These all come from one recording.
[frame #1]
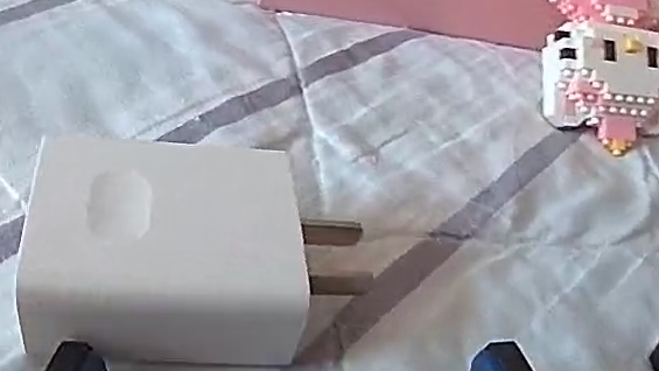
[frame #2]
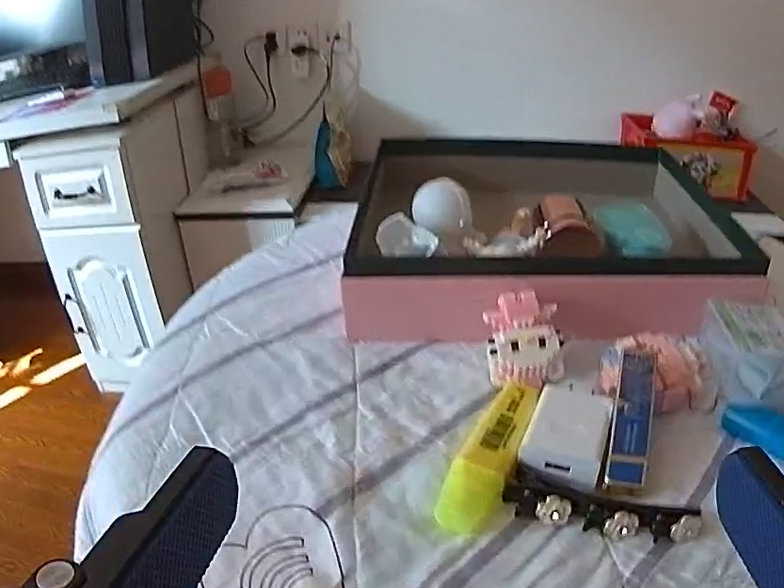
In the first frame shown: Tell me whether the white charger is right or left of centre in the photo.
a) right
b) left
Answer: b) left
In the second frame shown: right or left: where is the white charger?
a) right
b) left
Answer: a) right
